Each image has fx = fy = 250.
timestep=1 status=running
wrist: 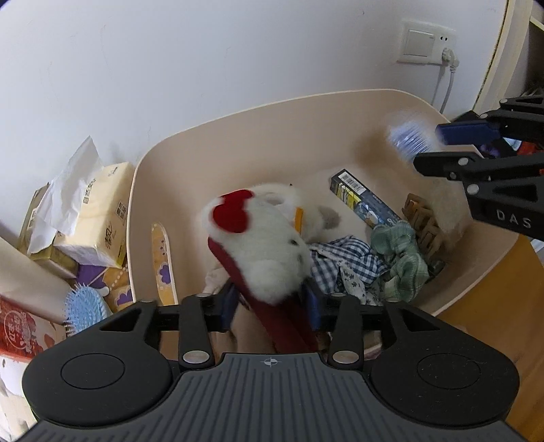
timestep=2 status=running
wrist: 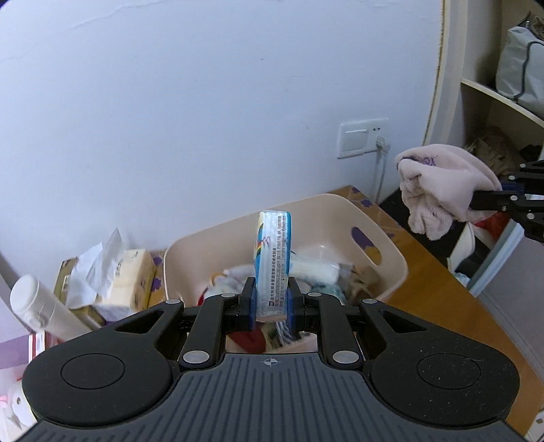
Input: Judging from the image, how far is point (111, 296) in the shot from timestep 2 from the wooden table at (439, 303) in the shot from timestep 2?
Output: approx. 58.6 cm
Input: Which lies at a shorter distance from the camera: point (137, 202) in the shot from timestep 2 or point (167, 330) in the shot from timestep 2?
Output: point (167, 330) in the shot from timestep 2
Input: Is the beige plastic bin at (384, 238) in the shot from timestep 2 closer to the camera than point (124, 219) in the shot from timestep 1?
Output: no
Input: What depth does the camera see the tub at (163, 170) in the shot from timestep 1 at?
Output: approx. 22.3 cm
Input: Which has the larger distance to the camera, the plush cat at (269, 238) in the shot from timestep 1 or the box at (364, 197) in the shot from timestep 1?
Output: the box
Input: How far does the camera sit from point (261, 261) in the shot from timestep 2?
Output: approx. 13.8 cm
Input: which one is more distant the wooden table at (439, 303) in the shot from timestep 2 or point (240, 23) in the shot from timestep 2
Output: the wooden table at (439, 303) in the shot from timestep 2
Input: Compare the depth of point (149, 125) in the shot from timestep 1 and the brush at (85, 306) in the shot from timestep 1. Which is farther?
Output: point (149, 125) in the shot from timestep 1
